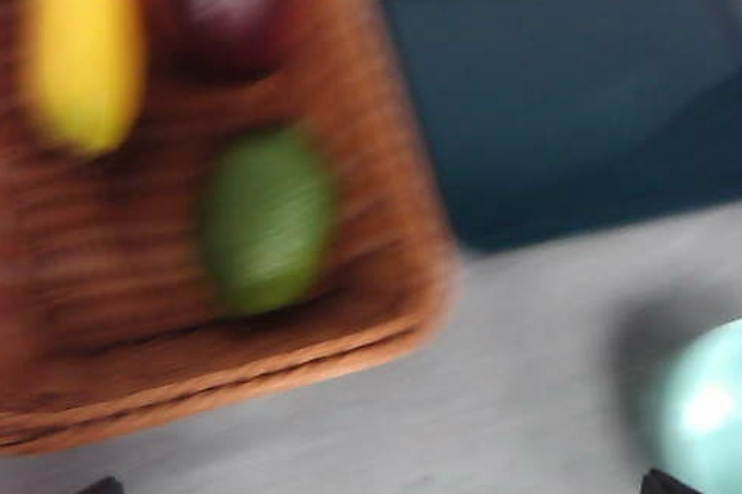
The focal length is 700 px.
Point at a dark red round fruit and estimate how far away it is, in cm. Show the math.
Location: (222, 8)
Endpoints: (151, 17), (291, 17)
Size in the image = 291 - 151 = 140 px
Physical size ≈ 5.7 cm
Depth = focal length · physical size / size in the image = 700 · 5.7 / 140 = 28.5 cm
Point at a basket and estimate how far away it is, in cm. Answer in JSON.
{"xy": [63, 320], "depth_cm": 29.3}
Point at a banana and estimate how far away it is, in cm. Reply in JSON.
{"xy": [85, 51], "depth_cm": 27.8}
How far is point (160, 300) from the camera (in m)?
0.30
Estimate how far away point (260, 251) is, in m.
0.27
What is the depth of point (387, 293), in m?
0.30
